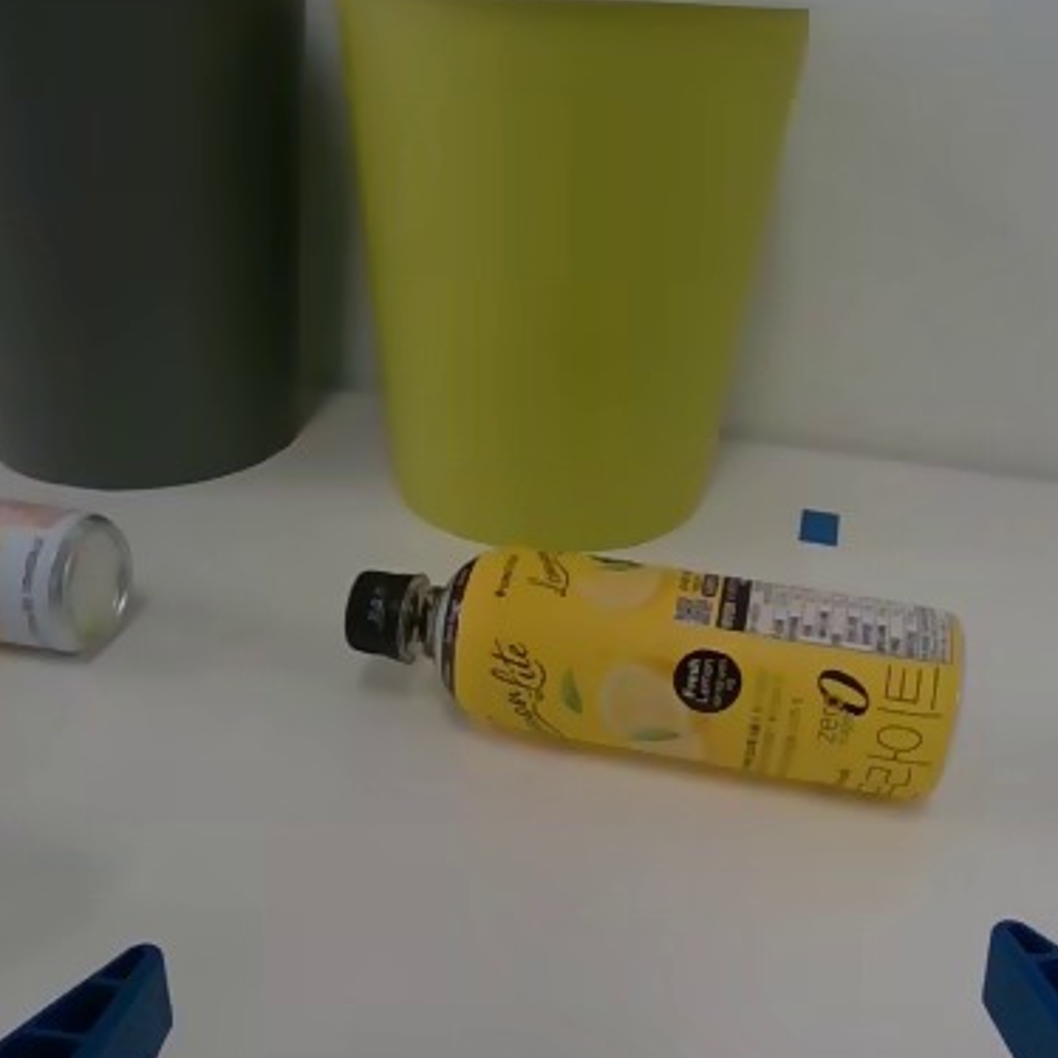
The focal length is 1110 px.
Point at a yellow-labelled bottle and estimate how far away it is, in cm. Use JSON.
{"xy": [717, 671], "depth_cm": 34.9}
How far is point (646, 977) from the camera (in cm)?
30.7
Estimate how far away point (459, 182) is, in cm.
42.1
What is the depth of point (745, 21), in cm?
39.3
